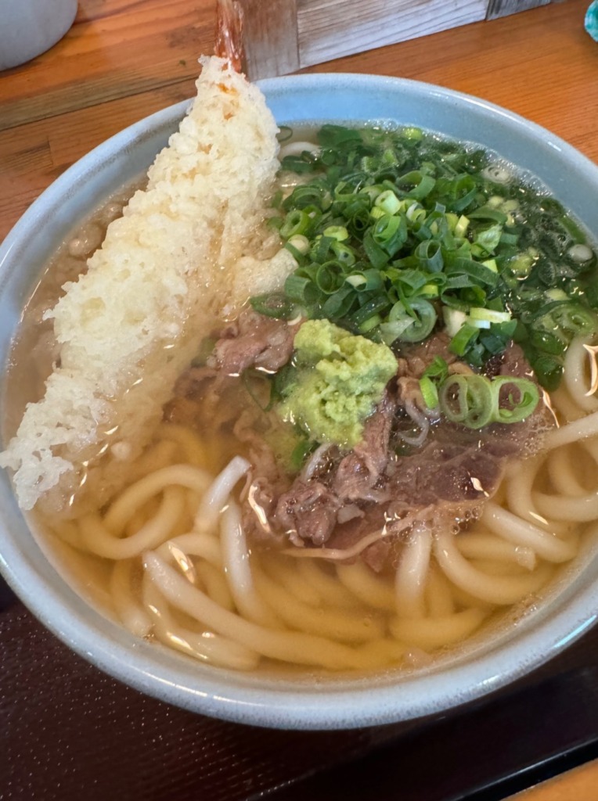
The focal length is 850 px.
Prompt: How far off is the sliced beef topping at [364, 472] from whoever took this picture (mm)?
Response: 267mm

Prompt: Along the viewing direction, how far away is pixel [525, 291] (mm)?
Response: 301mm

Prompt: What's the range from the camera to the thick white noodle at [250, 630] (mm)?
Response: 253mm

Prompt: Pixel [244, 108] vs pixel [380, 447]: how much deeper into the scene is the first (mm)?
Response: 43mm

Prompt: What is the distance between the camera and pixel [386, 220] (mm)?
Response: 290mm

Prompt: Estimate the true distance between the thick white noodle at [250, 630] and the sliced beef topping at [364, 472]. I need it in mm.
Response: 59mm

Prompt: Estimate depth: the green onion garnish pile. I need it in mm.
Response: 286mm

